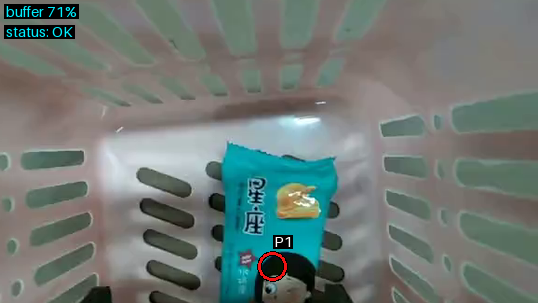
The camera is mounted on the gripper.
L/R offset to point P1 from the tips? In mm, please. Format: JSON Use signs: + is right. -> {"right_mm": 23}
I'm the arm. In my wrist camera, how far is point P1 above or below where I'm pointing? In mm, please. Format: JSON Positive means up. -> {"up_mm": 4}
